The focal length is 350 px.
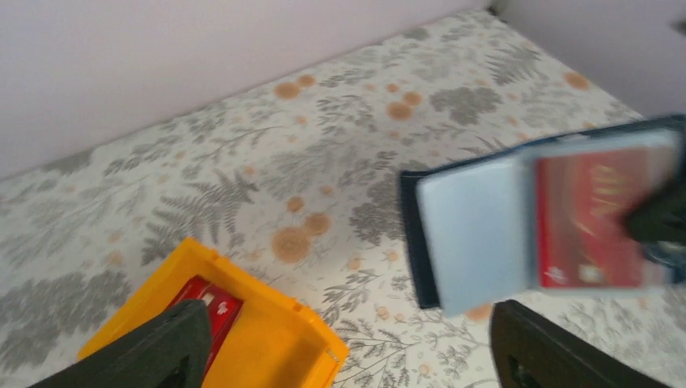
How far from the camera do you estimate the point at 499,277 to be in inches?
8.51

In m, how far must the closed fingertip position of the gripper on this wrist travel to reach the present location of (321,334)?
0.22

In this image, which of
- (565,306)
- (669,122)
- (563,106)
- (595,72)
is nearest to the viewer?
(669,122)

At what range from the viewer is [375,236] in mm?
429

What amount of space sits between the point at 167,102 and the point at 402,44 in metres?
0.42

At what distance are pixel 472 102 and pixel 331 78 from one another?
24.0 centimetres

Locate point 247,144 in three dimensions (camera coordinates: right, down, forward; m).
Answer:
(-0.136, -0.068, 0.488)

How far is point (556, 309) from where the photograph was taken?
399 millimetres

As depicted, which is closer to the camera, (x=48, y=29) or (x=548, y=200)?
(x=548, y=200)

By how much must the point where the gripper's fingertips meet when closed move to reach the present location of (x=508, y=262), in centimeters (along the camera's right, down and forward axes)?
(9.9, 0.8, 11.8)

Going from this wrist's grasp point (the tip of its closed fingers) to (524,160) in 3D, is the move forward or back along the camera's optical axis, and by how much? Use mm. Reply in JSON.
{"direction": "forward", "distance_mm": 101}

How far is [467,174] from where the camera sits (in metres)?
0.20

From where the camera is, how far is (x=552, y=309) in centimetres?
39.8

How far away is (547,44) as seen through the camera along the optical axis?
0.75 metres

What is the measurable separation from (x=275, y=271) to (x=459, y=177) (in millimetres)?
261

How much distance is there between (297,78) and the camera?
22.56 inches

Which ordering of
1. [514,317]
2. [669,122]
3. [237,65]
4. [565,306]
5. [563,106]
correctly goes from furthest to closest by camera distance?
1. [563,106]
2. [237,65]
3. [565,306]
4. [669,122]
5. [514,317]

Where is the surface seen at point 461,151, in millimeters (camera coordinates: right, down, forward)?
(174, -61, 519)

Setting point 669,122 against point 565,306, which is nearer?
point 669,122

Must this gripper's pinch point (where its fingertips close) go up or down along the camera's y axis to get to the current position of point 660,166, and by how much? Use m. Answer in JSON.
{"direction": "up", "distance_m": 0.048}

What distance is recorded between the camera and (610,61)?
67.2cm

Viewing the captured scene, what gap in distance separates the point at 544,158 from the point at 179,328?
7.64 inches

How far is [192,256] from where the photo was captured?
1.048 ft

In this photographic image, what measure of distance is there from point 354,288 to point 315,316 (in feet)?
0.33

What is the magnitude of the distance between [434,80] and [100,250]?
54.5cm

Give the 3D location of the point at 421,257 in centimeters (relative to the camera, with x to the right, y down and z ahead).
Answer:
(4.8, 4.0, 21.6)

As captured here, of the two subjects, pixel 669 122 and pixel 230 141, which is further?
pixel 230 141
